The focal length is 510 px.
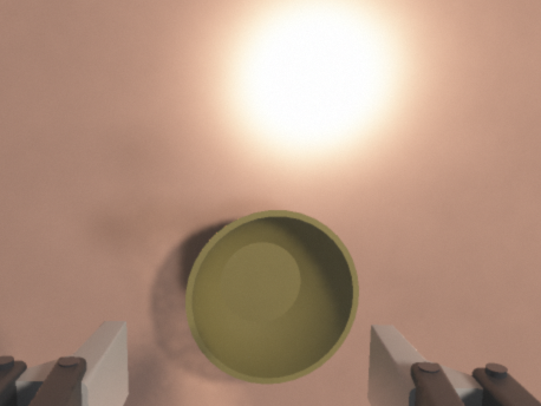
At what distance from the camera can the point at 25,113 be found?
240mm

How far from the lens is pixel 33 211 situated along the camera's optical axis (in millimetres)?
246

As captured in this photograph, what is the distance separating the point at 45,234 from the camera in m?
0.248

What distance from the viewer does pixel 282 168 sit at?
0.273 meters

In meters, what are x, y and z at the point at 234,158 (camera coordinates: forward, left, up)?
(0.267, 0.019, 0.023)

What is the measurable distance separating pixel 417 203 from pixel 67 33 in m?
0.204

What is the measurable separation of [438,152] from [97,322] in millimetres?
207

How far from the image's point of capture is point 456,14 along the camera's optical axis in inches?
11.34

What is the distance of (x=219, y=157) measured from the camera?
26.5 centimetres

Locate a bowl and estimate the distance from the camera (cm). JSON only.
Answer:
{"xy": [272, 296], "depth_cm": 27.5}

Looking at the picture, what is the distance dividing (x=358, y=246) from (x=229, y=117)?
0.329ft

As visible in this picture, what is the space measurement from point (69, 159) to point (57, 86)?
0.117 feet

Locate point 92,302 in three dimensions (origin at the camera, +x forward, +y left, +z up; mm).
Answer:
(257, 91, -51)

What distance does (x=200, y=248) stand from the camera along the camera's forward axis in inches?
10.51

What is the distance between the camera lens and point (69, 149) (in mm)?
247
